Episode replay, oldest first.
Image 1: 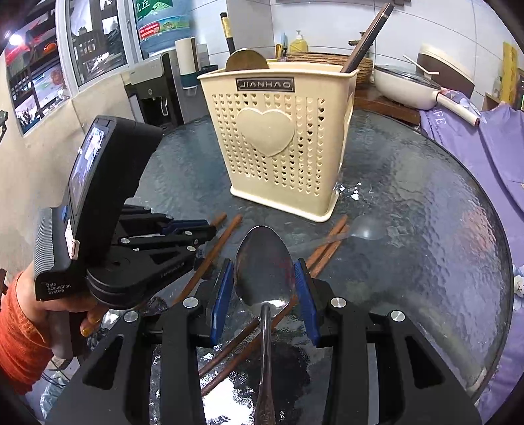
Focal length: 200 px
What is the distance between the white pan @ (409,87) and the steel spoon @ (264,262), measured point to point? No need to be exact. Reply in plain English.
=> The direct distance between the white pan @ (409,87) and the steel spoon @ (264,262) works out to 0.74 m.
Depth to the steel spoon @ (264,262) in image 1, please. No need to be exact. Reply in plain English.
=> The estimated depth of the steel spoon @ (264,262) in image 1 from the camera is 0.12 m.
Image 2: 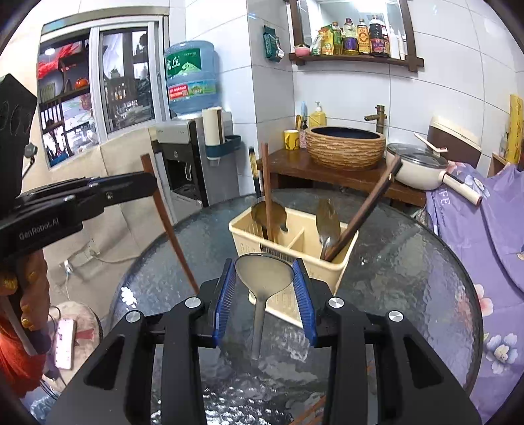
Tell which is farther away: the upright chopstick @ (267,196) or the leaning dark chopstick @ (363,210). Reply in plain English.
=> Of the upright chopstick @ (267,196) and the leaning dark chopstick @ (363,210), the one farther from the camera is the upright chopstick.
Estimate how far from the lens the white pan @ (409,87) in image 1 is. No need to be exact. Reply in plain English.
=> Seen from the camera, the white pan @ (409,87) in image 1 lies at a depth of 0.45 m.
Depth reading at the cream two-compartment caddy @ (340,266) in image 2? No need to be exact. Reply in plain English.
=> The cream two-compartment caddy @ (340,266) in image 2 is at a depth of 0.18 m.
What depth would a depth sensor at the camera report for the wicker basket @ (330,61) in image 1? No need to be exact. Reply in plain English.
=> The camera is separated from the wicker basket @ (330,61) in image 1 by 0.56 m.
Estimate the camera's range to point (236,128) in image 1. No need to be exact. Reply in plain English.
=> The depth of point (236,128) in image 1 is 0.19 m.
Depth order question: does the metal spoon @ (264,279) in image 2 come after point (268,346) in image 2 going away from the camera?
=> no
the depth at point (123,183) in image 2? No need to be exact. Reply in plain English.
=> The estimated depth of point (123,183) in image 2 from the camera is 0.11 m.
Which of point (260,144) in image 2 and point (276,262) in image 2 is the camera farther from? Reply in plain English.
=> Between point (260,144) in image 2 and point (276,262) in image 2, the one lying at greater depth is point (260,144) in image 2.
